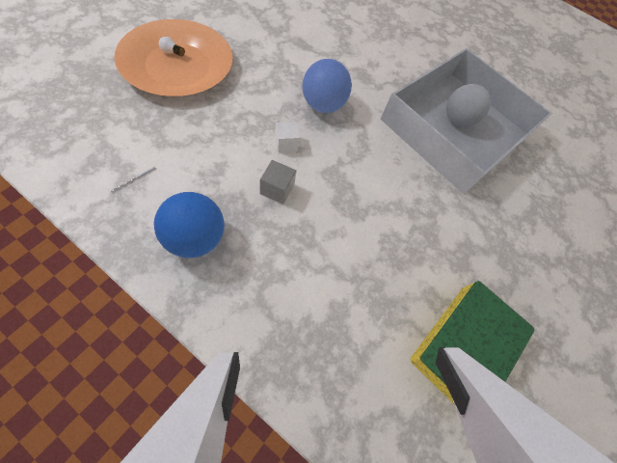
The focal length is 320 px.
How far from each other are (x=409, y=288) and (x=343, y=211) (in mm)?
118

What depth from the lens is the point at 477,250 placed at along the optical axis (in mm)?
396

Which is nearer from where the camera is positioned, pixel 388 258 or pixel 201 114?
pixel 388 258

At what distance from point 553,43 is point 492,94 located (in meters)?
0.26

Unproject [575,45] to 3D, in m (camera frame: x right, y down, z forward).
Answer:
(0.515, -0.359, 0.618)

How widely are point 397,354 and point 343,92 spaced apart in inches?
12.64

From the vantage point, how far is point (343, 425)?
297mm

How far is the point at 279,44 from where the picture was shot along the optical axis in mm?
505

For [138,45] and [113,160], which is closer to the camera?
[113,160]

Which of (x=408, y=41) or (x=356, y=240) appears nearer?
(x=356, y=240)

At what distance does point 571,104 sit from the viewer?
541 mm

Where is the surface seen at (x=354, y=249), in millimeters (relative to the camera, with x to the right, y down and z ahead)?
(54, 21, 374)

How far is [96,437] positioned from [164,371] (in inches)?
7.59

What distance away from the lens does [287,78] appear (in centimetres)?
47.7

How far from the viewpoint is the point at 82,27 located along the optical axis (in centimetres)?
46.4

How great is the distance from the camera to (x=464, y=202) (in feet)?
1.39

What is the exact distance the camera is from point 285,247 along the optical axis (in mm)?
364
